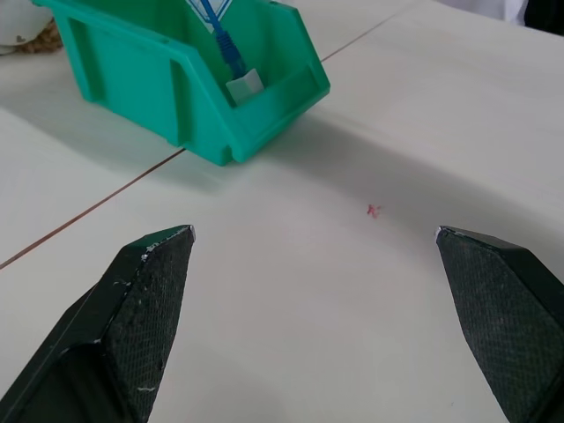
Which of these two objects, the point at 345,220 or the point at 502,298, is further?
the point at 345,220

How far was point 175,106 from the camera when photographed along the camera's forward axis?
0.215m

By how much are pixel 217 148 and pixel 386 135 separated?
13.8cm

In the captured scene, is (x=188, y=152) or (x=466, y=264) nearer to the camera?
(x=466, y=264)

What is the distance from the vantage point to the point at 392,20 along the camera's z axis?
47.4cm

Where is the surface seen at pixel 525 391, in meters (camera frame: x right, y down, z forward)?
(0.046, 0.034, 0.064)

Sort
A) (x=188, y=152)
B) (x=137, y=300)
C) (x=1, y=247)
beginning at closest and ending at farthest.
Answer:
(x=137, y=300) → (x=1, y=247) → (x=188, y=152)

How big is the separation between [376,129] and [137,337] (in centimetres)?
26.0

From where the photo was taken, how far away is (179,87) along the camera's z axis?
20.8cm

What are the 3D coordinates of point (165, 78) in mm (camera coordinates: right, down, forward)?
(-70, -80, 207)

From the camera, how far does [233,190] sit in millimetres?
225

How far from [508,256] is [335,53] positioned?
356 mm

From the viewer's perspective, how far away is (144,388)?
6.7 centimetres

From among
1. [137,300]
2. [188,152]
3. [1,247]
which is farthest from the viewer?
[188,152]

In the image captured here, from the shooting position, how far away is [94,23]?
0.210 metres

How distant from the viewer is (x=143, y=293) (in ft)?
0.224

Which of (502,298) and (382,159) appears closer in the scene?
(502,298)

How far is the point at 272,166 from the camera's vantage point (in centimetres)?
24.5

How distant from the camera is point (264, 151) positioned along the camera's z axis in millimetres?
256

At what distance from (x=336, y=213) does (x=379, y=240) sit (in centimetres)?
3.1

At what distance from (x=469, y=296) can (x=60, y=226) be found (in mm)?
202

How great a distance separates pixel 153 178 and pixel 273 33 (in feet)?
0.444

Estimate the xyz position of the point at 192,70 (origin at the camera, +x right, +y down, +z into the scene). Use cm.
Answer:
(-4.9, -7.8, 18.8)
